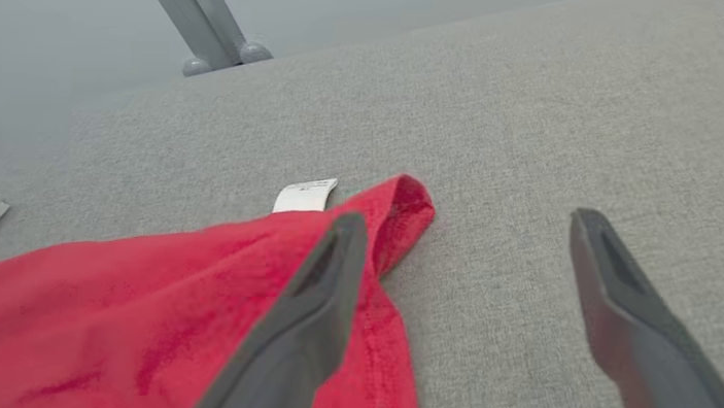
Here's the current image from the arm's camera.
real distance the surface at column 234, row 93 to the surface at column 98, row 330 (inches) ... 8
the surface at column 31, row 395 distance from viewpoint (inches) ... 9
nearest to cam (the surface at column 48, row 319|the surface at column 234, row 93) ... surface at column 48, row 319
